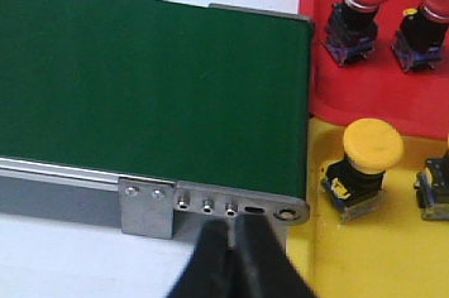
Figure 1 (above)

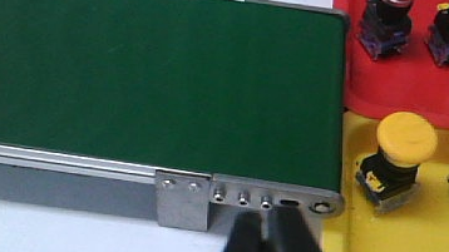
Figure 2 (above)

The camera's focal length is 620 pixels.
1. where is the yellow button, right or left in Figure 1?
right
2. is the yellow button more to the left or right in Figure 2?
right
